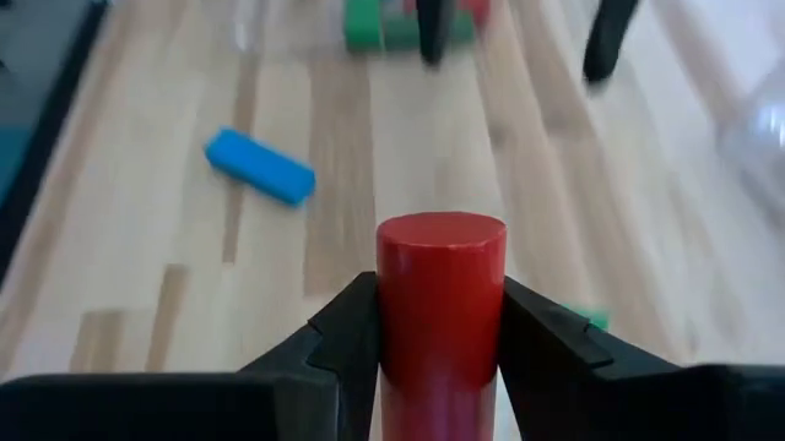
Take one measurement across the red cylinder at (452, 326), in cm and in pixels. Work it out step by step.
True span ≈ 2.5 cm
Opposite edges: (382, 326), (498, 326)
Span in pixels = 498 - 382 = 116 px
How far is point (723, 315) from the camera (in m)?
0.24
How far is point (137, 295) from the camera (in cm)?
23.9
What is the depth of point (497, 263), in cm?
8.1
